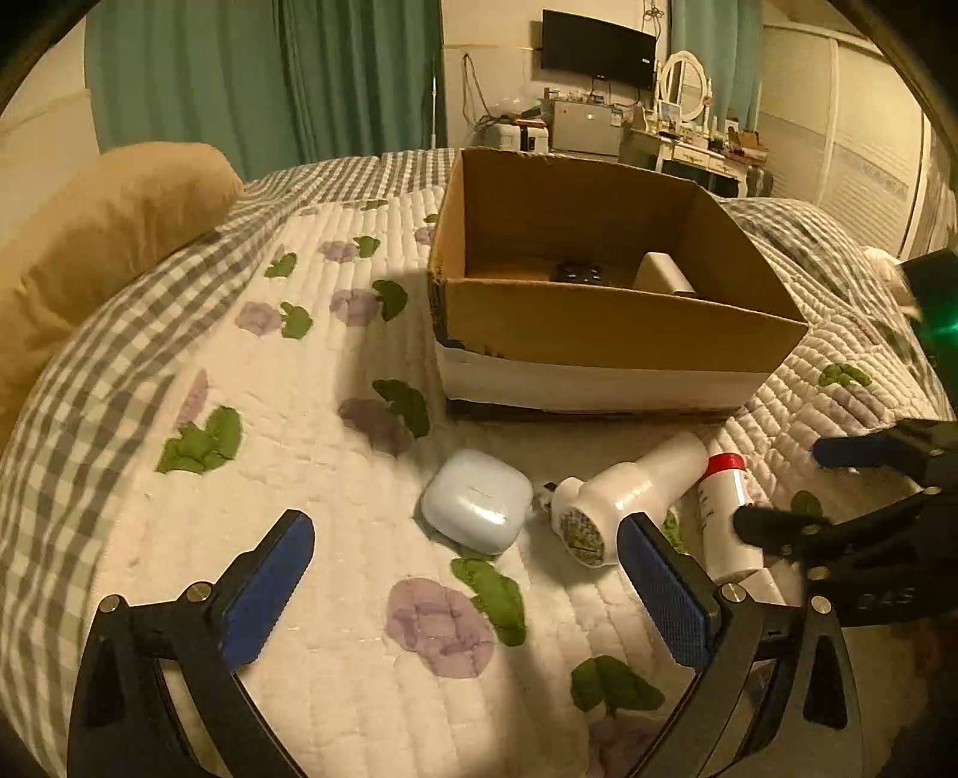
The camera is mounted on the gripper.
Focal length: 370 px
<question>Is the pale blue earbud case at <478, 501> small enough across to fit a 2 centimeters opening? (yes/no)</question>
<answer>no</answer>
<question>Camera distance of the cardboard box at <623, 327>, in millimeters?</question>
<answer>152</answer>
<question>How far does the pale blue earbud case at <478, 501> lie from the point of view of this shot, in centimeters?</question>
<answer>16</answer>
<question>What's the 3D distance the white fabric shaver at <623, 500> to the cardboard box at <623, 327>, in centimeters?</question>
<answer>8</answer>
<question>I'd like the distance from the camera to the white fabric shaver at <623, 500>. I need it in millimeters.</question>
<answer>152</answer>
